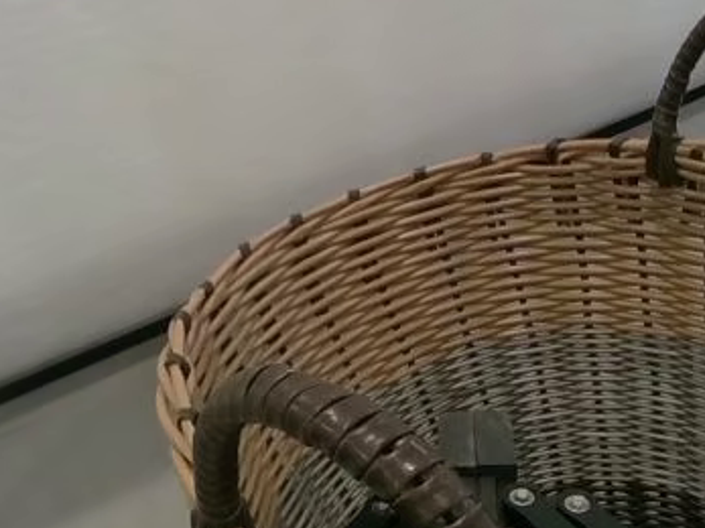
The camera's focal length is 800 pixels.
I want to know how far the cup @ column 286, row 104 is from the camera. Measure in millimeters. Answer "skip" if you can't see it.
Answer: skip
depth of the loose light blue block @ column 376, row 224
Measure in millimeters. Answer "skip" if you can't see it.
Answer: skip
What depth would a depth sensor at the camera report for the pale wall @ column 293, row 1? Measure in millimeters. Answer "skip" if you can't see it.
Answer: 517
